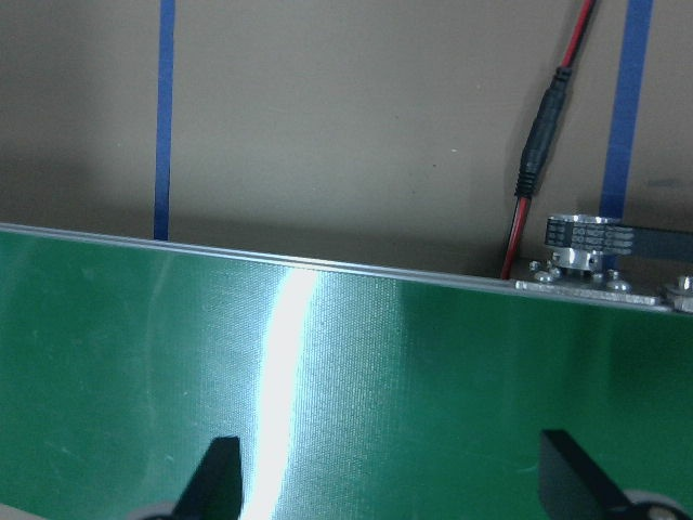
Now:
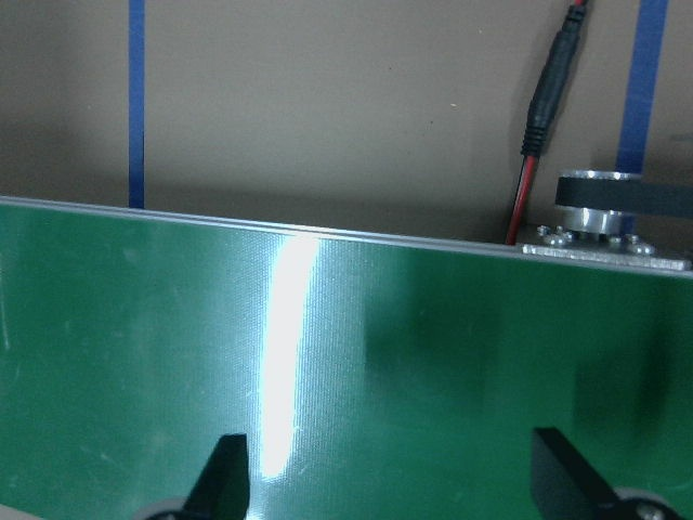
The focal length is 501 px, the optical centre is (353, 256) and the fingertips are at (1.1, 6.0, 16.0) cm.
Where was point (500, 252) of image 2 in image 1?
[494, 287]
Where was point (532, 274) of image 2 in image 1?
[522, 307]
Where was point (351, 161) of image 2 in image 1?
[357, 199]
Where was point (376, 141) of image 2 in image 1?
[382, 181]
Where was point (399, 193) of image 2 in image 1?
[399, 227]
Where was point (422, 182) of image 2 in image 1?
[424, 218]
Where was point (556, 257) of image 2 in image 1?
[544, 292]
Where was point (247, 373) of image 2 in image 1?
[243, 385]
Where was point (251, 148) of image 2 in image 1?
[267, 185]
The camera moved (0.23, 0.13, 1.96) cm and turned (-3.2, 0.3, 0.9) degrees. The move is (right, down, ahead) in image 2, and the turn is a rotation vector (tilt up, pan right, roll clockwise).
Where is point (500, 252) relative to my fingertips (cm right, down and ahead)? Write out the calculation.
Match in image 1: (494, 287)
Lens distortion: small
With the camera's turn undone = (494, 287) rotated by (3.2, -0.3, -0.9) degrees = (491, 257)
Disparity in x = 491 - 500 = -9 px, too small to triangulate
Depth by eye ≈ 15.9 cm
Right of the camera = (x - centre x) · depth / focal length = (500 - 353) · 15.9 / 501 = 4.7 cm
Down from the camera = (y - centre y) · depth / focal length = (252 - 256) · 15.9 / 501 = -0.1 cm
From the fingertips = (right, down, depth) - fingertips = (4.7, -0.1, 15.9) - (1.1, 6.0, 16.0) = (3.6, -6.1, -0.1) cm
Between the fingers? no
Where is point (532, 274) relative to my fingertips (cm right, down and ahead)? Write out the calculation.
Match in image 1: (522, 307)
Lens distortion: small
With the camera's turn undone = (522, 307) rotated by (3.2, -0.3, -0.9) degrees = (519, 276)
Disparity in x = 519 - 532 = -13 px
Pixels from centre = 519 - 353 = 166 px
Depth = (focal length · move right - pixels from centre · move ahead) / disparity = (501 · 0.23 - 166 · 1.96) / (-13) = (115.23 - 325.36) / (-13) = -210.13 / (-13) = 16.2 cm
Right of the camera = (x - centre x) · depth / focal length = (532 - 353) · 16.2 / 501 = 5.8 cm
Down from the camera = (y - centre y) · depth / focal length = (274 - 256) · 16.2 / 501 = 0.6 cm
From the fingertips = (right, down, depth) - fingertips = (5.8, 0.6, 16.2) - (1.1, 6.0, 16.0) = (4.7, -5.4, 0.2) cm
Between the fingers? no
